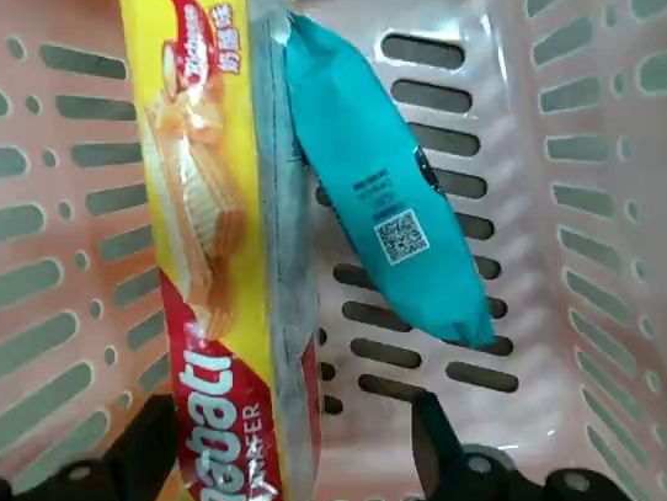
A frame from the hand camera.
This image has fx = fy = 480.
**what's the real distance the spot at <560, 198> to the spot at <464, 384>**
~0.096 m

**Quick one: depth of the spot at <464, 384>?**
0.222 m, roughly.

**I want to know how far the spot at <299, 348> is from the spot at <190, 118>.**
That's roughly 0.086 m.

